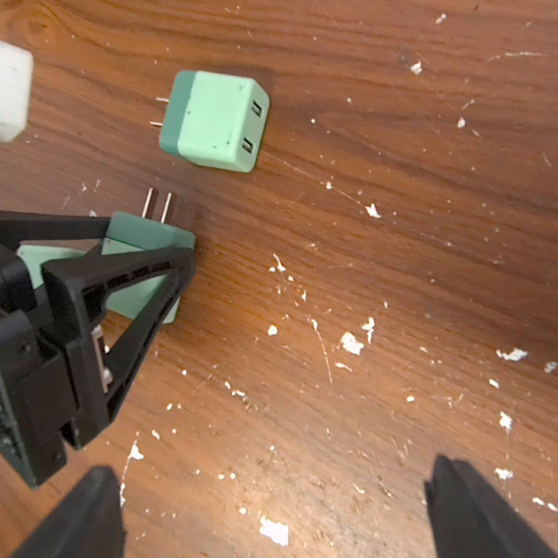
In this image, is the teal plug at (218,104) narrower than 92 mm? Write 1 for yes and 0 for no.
1
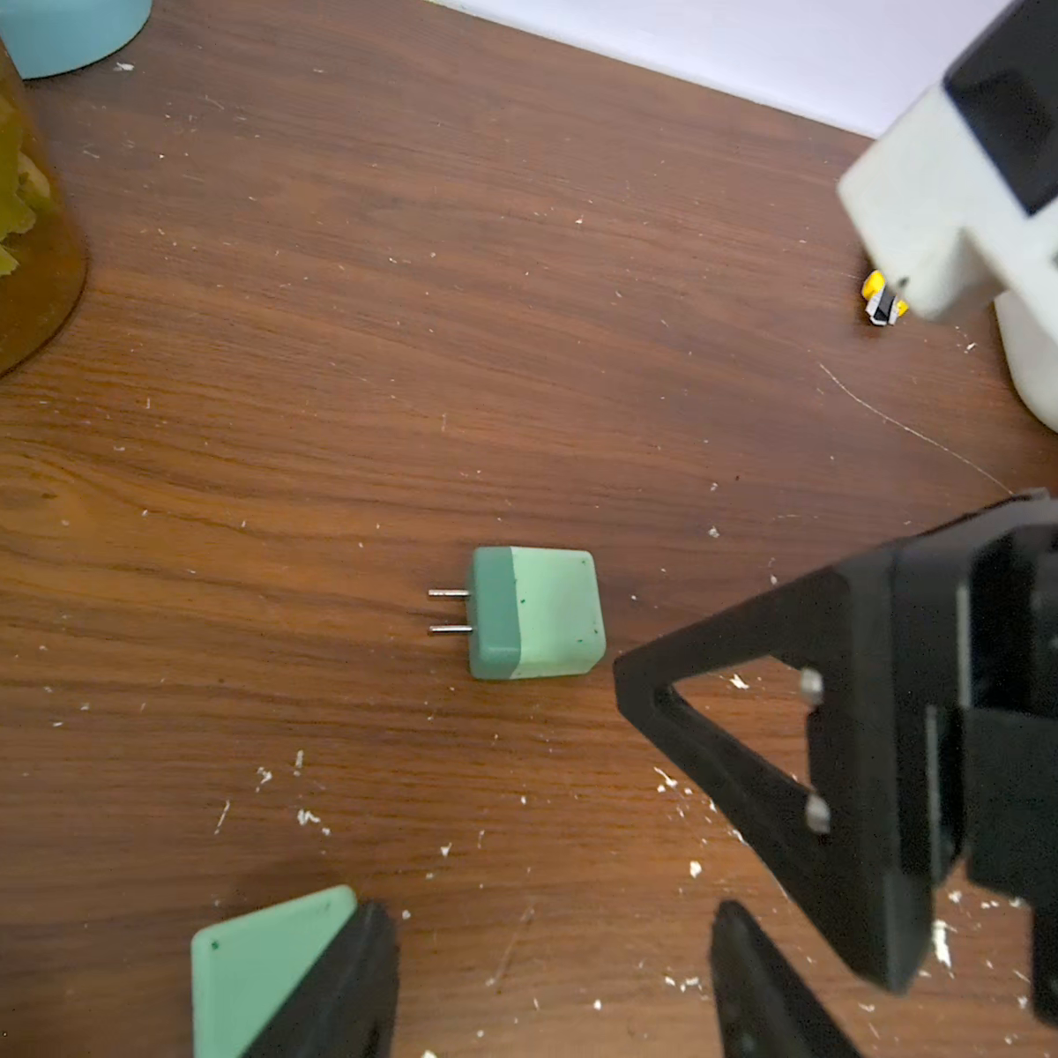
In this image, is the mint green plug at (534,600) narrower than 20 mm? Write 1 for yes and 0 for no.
0
